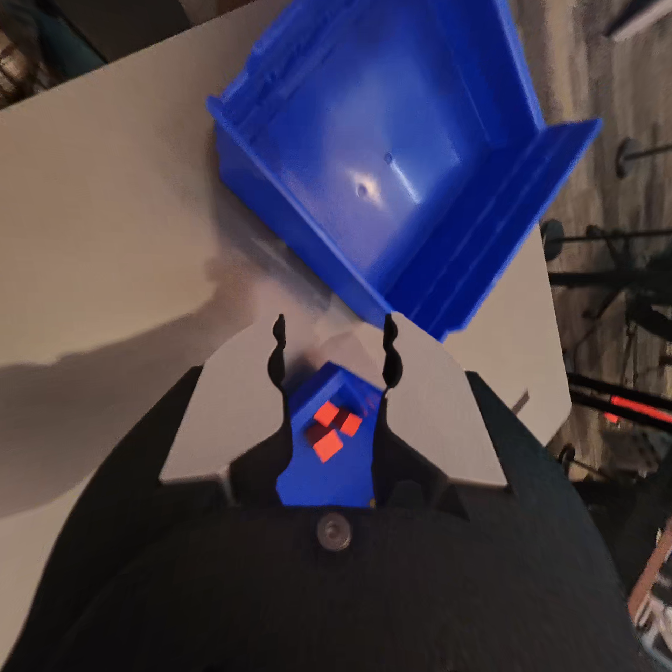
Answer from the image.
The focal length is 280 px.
the depth at point <109, 317> (mm)? Return JSON. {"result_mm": 201}
Need to know the nearer one: point <60, 484> or point <53, 241>. Return JSON. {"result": "point <53, 241>"}
Check which of point <462, 235> and point <354, 443> is farther from the camera. Return JSON. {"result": "point <354, 443>"}
Which is further off, point <228, 344> or point <417, 282>? Return JSON. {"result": "point <417, 282>"}
Calculate the distance from point <109, 317> to point <417, 282>. Answer in mm. Return JSON. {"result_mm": 263}
Point <354, 443> to point <53, 241>, how far (mm)? Return JSON. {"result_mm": 315}
Now find how far point <228, 344> is from point <60, 484>. Answer in mm. Return JSON. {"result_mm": 222}
